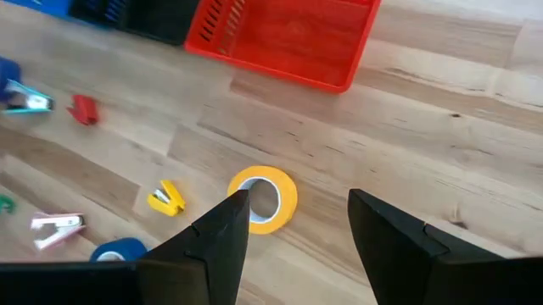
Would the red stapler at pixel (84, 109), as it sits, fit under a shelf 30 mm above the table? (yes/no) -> yes
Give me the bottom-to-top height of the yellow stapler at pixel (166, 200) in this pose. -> approximately 17 mm
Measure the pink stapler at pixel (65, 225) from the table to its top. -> approximately 22 mm
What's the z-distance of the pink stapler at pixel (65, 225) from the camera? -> approximately 322 mm
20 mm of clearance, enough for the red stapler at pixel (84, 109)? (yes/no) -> no
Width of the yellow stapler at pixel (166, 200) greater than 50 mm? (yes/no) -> no
